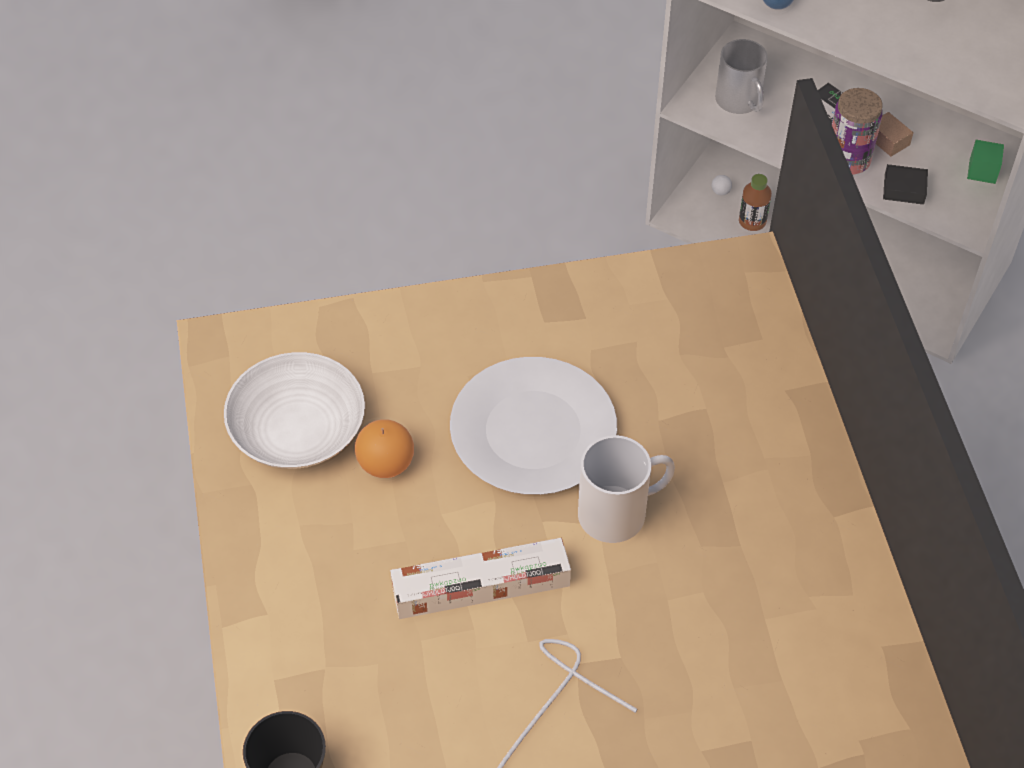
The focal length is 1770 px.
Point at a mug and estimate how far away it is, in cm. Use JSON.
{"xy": [617, 474], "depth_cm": 211.6}
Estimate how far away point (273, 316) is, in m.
2.294
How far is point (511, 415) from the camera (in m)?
2.198
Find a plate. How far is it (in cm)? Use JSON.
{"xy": [530, 423], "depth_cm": 219.1}
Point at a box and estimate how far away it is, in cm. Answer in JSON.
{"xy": [480, 578], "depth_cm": 202.2}
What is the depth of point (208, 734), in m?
2.794
